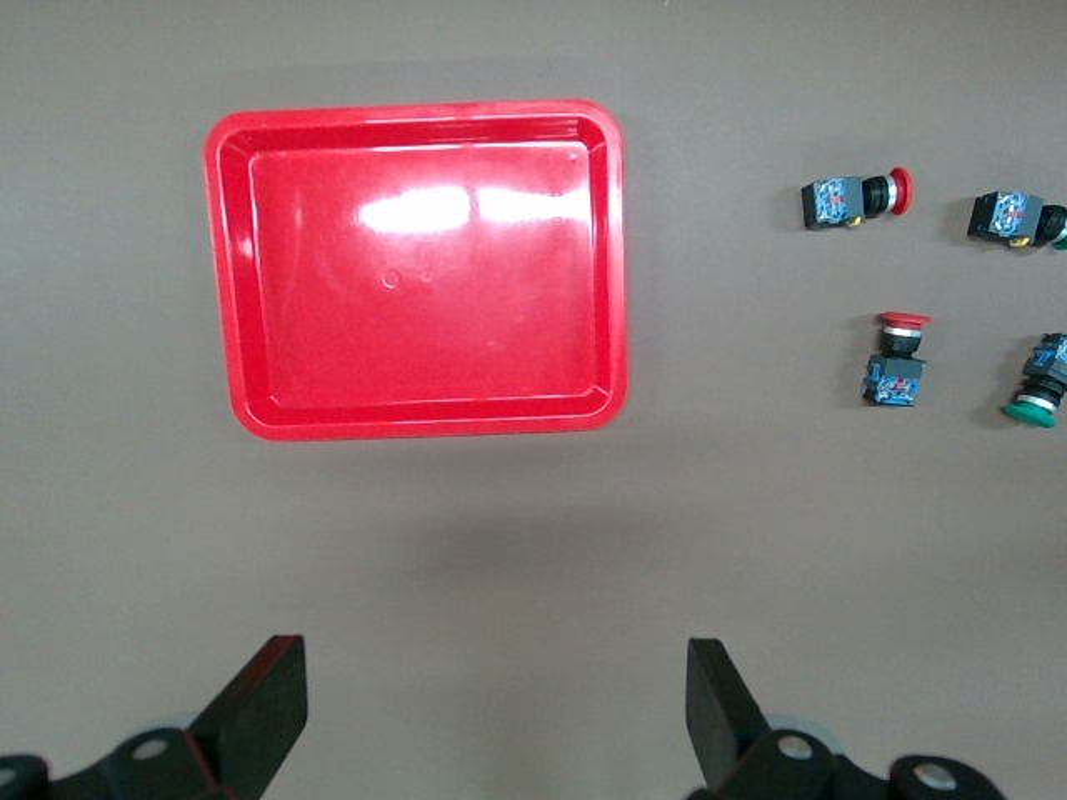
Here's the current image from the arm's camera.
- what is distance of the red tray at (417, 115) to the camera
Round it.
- About 20 inches
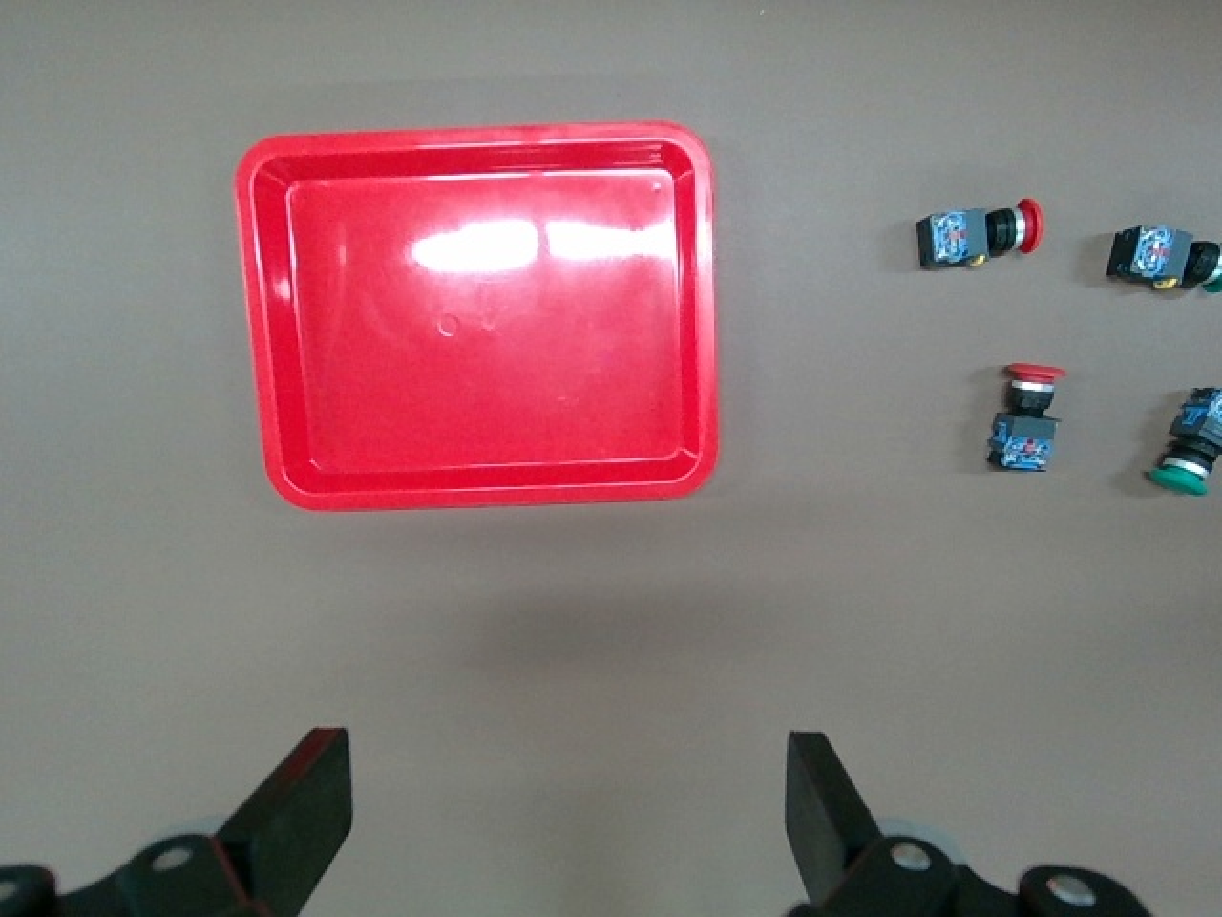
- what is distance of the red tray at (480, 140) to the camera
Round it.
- About 20 inches
